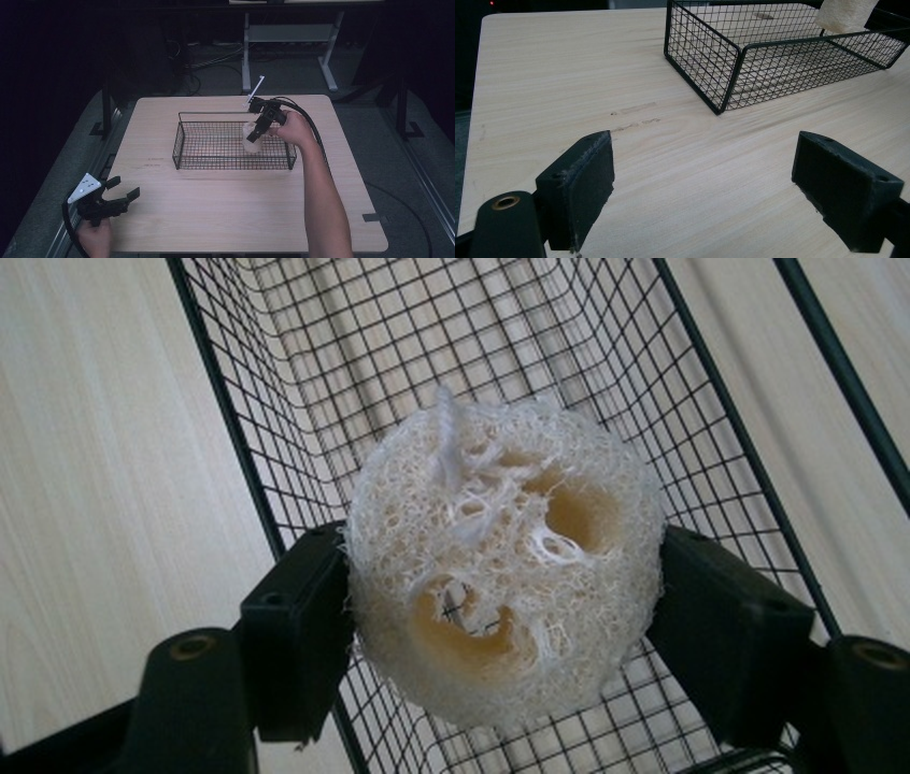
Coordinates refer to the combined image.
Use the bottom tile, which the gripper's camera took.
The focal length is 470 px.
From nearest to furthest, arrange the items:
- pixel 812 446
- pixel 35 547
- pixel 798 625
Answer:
pixel 798 625, pixel 812 446, pixel 35 547

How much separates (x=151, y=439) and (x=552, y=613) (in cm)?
23.9

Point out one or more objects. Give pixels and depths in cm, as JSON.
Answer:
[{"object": "loofah sponge", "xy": [500, 570], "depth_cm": 7.0}]

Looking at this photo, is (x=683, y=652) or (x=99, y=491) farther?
(x=99, y=491)

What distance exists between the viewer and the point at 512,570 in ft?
0.230

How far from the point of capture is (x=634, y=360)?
21.8 cm

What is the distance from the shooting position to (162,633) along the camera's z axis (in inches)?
8.88

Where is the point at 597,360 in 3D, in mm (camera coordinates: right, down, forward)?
(69, -75, 221)

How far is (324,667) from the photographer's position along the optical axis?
7.5 centimetres

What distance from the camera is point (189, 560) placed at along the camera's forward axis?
22.7 centimetres

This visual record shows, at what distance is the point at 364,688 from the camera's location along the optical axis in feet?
0.716

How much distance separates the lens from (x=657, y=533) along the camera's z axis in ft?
0.246

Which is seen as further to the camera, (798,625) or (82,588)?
(82,588)

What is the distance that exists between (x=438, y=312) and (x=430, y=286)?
0.014 meters

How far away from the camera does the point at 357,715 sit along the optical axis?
0.696 ft

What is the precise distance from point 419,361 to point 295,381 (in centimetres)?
6.3

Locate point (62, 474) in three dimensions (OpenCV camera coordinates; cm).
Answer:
(-19.8, -2.2, 23.4)

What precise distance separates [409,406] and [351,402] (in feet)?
0.095
